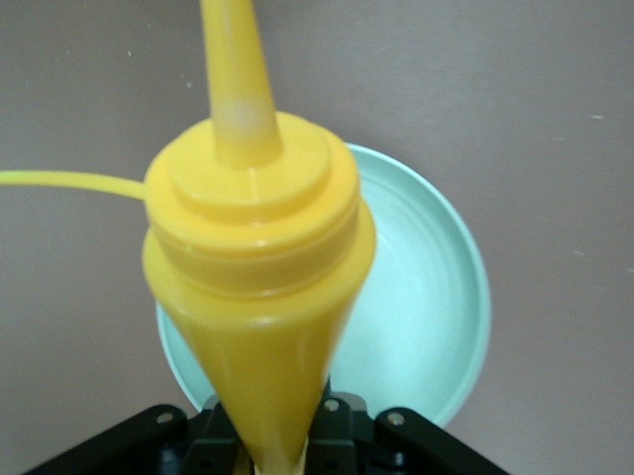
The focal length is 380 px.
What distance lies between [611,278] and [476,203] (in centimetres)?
9.3

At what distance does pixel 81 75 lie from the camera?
0.266m

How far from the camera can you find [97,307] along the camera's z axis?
274mm

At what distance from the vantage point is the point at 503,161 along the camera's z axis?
235mm

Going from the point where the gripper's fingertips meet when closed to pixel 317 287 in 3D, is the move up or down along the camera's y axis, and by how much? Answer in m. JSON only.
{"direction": "up", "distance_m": 0.051}

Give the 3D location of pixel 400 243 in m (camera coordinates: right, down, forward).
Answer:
(0.050, 0.003, 0.238)

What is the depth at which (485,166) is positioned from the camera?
0.237 meters

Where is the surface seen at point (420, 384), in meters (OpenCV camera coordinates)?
(0.063, 0.091, 0.238)

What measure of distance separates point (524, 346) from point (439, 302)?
2.46 inches

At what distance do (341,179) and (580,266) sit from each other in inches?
9.04

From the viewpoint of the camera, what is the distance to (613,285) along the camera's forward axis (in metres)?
0.231

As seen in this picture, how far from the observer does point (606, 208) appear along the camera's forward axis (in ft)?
0.753

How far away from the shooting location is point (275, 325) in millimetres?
63

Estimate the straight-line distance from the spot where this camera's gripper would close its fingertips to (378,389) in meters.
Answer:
0.100

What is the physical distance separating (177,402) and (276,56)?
24.7cm

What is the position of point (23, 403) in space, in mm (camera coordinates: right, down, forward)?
(-222, 123, 285)

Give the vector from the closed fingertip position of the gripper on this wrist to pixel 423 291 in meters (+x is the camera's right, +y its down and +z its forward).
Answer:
(0.075, -0.027, 0.074)

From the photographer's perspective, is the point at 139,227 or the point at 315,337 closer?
the point at 315,337

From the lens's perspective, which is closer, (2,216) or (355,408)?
(355,408)

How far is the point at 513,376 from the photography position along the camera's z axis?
24.1 cm

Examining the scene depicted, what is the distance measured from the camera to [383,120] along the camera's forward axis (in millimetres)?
243

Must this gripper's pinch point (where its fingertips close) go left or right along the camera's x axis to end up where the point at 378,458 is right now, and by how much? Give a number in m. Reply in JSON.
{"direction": "right", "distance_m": 0.027}

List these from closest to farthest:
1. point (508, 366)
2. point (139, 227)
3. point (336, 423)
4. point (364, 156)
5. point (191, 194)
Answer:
point (191, 194) → point (336, 423) → point (364, 156) → point (508, 366) → point (139, 227)

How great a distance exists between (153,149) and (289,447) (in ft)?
0.736

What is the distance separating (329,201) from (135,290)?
0.817 ft

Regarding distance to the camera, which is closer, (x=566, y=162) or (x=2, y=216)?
(x=566, y=162)

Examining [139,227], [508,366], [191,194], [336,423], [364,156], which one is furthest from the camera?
[139,227]
